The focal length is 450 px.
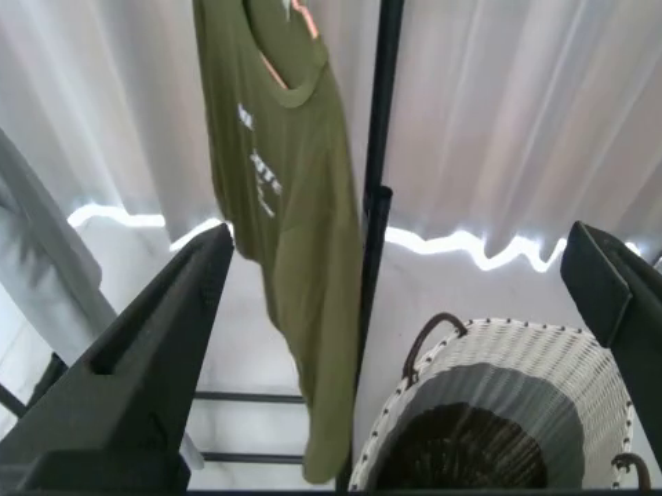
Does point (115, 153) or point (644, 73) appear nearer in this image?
point (644, 73)

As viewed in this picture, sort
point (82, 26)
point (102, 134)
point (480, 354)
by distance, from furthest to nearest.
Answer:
point (102, 134)
point (82, 26)
point (480, 354)

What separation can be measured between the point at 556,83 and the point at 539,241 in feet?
1.908

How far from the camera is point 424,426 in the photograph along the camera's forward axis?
95.3 centimetres

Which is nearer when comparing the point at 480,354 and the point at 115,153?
the point at 480,354

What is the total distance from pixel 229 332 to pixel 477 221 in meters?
0.842

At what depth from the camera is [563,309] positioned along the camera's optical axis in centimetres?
133.9

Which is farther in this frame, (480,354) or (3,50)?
(3,50)

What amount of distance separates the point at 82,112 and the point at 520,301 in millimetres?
1389

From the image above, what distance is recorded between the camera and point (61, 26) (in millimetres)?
1085

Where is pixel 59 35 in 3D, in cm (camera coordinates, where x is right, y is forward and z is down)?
(-64.7, 110.0, -51.1)

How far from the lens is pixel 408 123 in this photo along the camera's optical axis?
3.849 ft

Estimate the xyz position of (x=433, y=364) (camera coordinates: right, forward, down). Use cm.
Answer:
(18.2, 78.1, 20.7)

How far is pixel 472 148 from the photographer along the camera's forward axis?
47.84 inches

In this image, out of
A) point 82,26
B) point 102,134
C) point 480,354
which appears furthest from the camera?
point 102,134

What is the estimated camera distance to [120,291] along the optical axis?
1.318m

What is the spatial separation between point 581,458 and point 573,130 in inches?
32.41

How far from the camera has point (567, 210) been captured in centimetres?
135.1

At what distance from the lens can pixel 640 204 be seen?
131.0cm

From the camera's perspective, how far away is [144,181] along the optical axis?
1.425m

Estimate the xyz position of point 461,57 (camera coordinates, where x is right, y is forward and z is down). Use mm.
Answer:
(309, 1030, -454)

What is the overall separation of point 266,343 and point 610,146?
1.086 m

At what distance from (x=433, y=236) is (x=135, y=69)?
0.993 m
